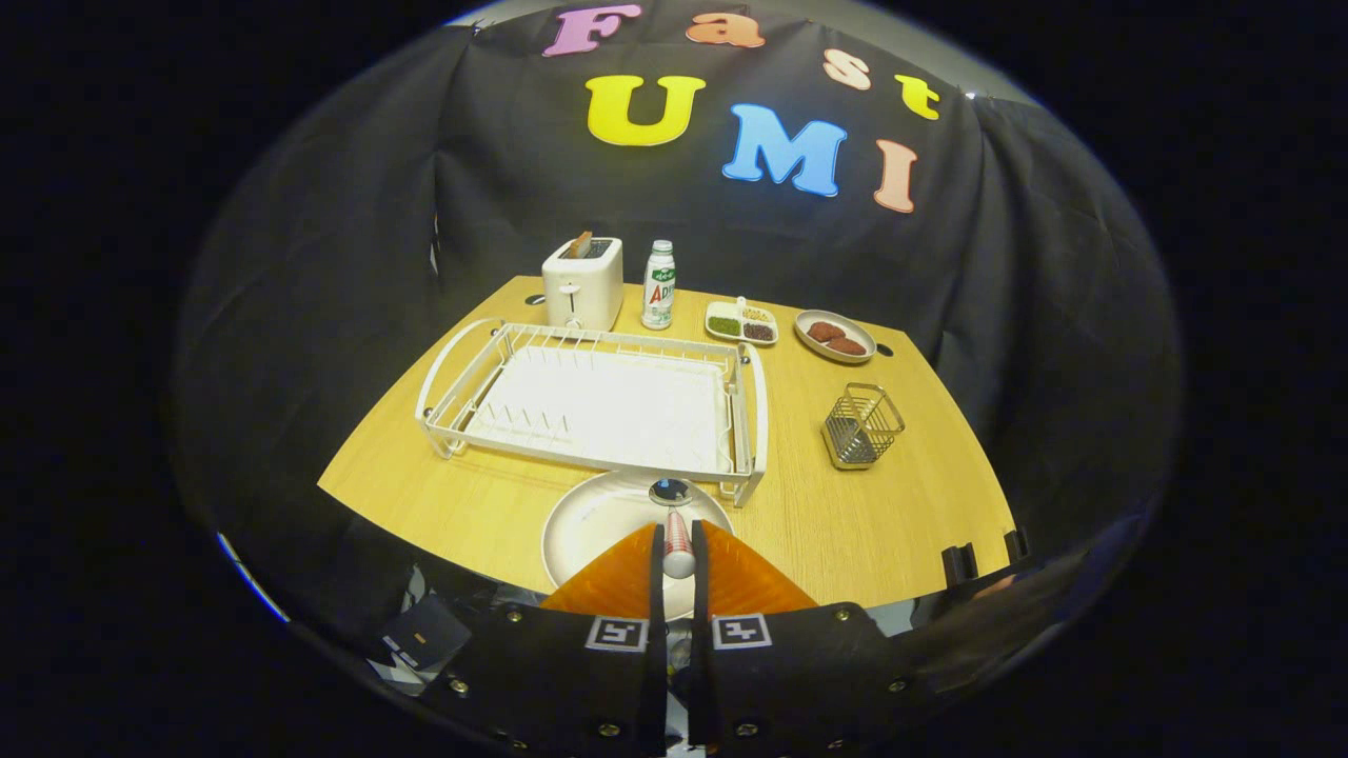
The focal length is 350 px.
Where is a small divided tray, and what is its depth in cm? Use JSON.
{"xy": [740, 324], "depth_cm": 71.6}
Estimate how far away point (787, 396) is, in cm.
56.9
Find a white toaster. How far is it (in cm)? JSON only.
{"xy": [582, 283], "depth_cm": 54.1}
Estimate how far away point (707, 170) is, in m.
0.75
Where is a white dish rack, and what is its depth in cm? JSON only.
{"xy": [601, 400], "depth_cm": 49.5}
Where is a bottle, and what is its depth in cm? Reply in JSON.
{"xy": [658, 286], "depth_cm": 59.6}
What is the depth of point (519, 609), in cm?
6.6
